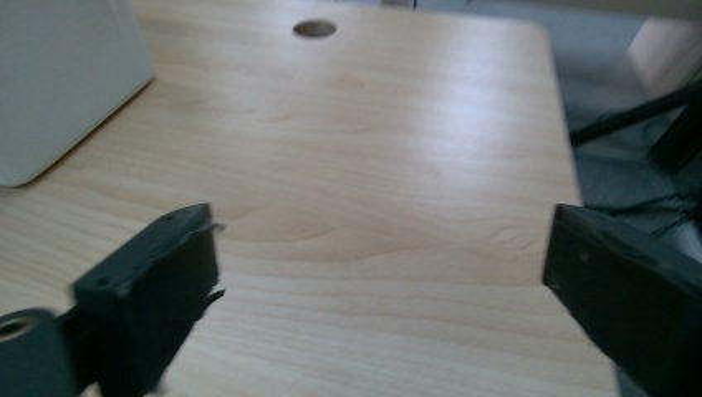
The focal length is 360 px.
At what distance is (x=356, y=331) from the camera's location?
0.574 feet

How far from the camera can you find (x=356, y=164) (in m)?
0.254

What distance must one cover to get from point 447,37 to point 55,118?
0.361 meters

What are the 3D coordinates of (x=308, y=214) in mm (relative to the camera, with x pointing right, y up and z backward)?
(-26, -10, -224)

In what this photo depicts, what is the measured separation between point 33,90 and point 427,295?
269mm

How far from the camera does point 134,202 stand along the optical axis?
22.9 cm

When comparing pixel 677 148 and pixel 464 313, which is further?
pixel 677 148

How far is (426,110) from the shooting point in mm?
300

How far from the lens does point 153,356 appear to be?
0.212 ft

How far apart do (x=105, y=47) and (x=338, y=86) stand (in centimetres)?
18.1

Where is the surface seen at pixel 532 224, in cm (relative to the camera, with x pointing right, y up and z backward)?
(11.2, -1.6, -22.1)

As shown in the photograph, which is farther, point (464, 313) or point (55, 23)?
point (55, 23)

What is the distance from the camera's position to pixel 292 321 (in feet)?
0.584

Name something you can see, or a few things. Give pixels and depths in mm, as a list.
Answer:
- white box (57,81): 236 mm

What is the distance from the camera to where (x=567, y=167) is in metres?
0.255

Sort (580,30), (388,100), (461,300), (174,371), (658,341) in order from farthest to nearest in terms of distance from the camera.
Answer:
(580,30) > (388,100) > (461,300) > (174,371) > (658,341)

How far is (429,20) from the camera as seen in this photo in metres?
0.418

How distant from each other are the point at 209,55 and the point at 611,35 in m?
2.546
